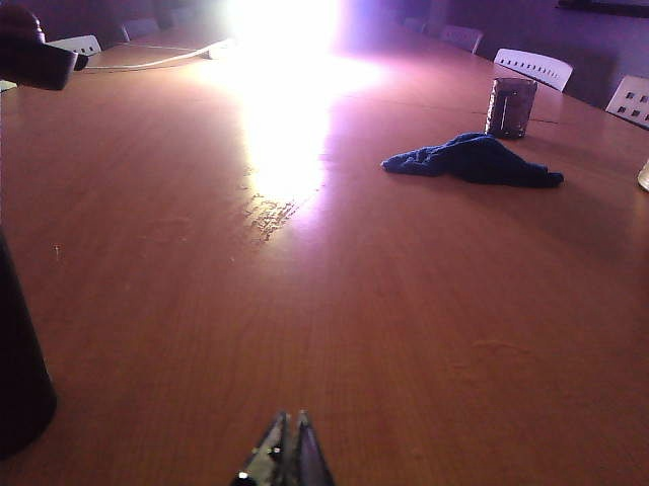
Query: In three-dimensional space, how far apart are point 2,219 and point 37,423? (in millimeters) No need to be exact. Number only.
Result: 326
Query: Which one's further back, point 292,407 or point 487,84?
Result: point 487,84
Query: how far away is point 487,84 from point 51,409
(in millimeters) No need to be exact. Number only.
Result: 1122
